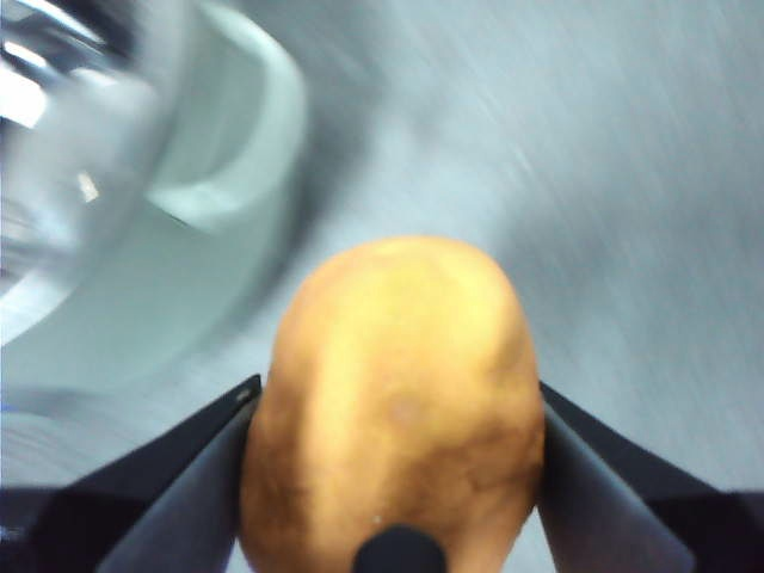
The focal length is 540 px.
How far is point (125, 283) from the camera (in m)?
0.190
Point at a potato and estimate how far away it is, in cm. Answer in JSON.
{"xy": [394, 395], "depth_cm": 8.5}
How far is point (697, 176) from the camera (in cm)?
28.3
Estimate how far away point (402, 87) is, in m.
0.314
